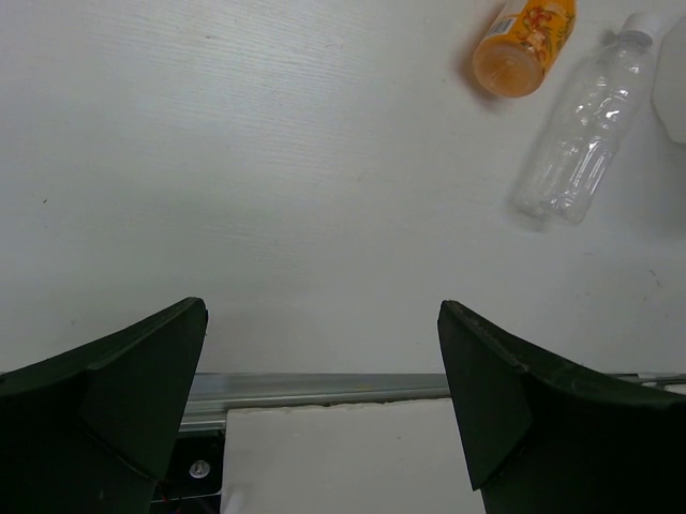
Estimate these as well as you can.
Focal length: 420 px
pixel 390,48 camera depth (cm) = 38
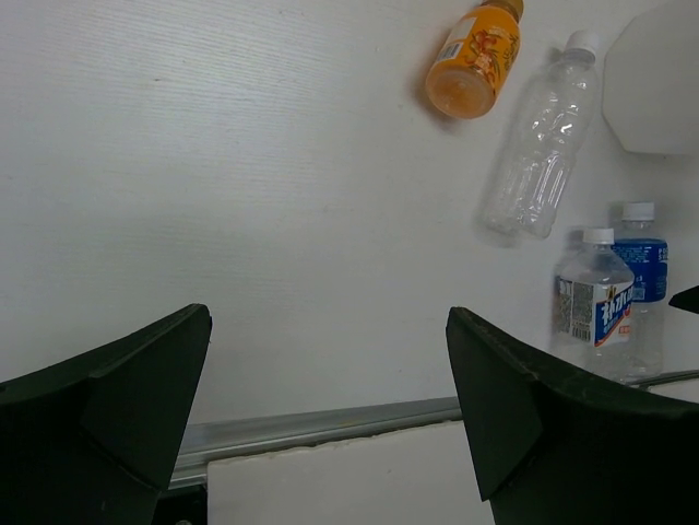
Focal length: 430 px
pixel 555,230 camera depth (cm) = 50
